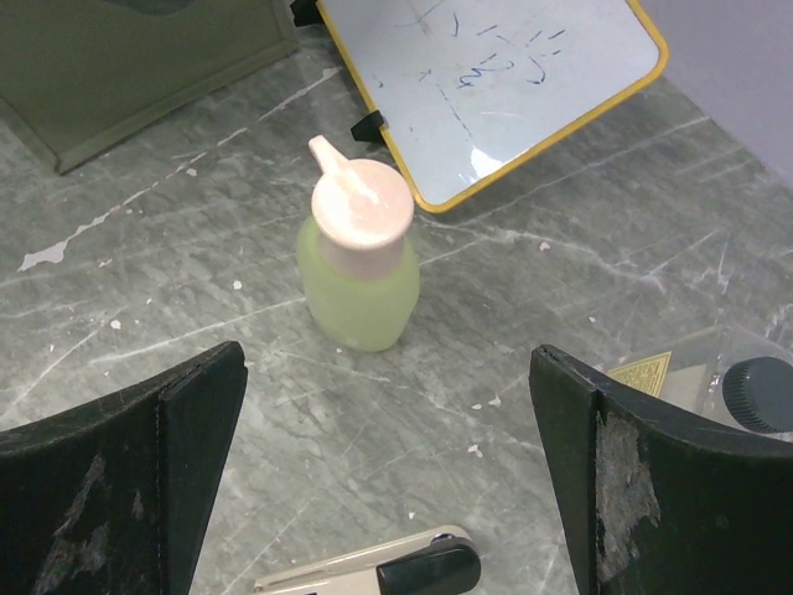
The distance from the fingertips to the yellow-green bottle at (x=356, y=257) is 90 millimeters.
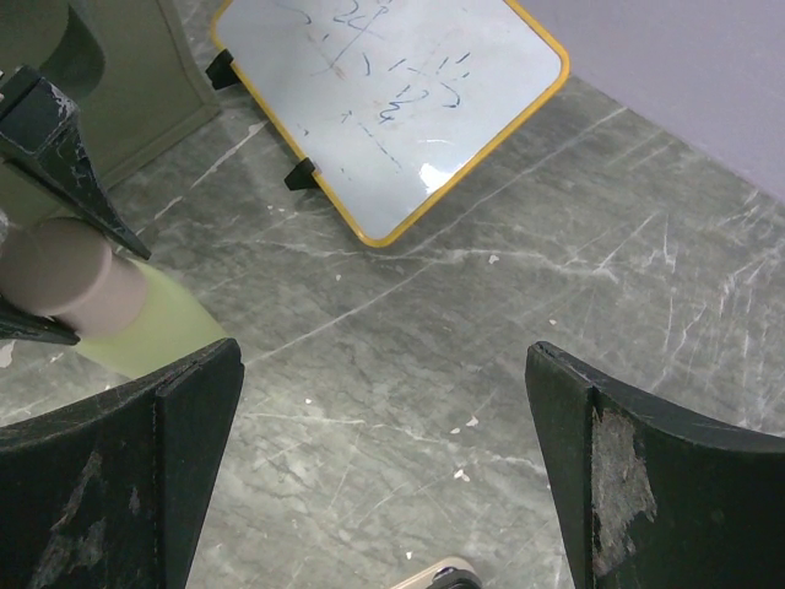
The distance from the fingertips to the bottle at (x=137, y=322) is 168 millimeters.
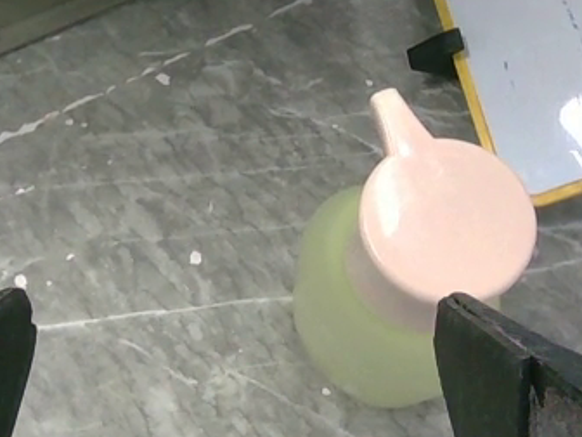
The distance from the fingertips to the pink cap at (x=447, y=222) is 65 millimeters.
